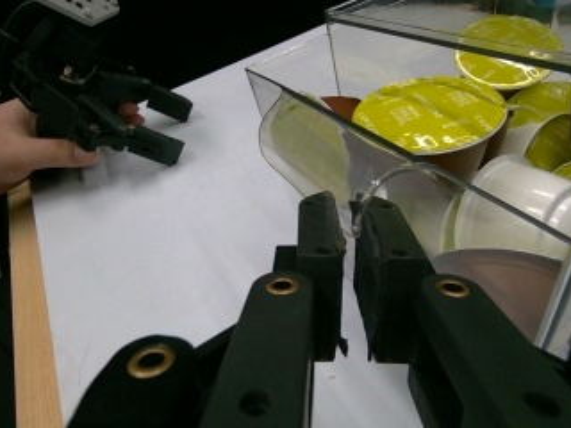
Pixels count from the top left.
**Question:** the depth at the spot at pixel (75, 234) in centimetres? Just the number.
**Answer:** 29.9

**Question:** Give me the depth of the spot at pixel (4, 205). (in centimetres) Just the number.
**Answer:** 42.6

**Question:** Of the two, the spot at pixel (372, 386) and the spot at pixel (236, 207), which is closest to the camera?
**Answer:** spot at pixel (372, 386)

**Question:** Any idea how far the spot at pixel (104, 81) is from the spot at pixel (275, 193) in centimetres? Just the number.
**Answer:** 20.0

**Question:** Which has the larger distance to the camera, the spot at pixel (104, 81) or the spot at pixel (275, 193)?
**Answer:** spot at pixel (104, 81)

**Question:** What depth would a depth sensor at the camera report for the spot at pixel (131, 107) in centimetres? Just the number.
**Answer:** 39.0

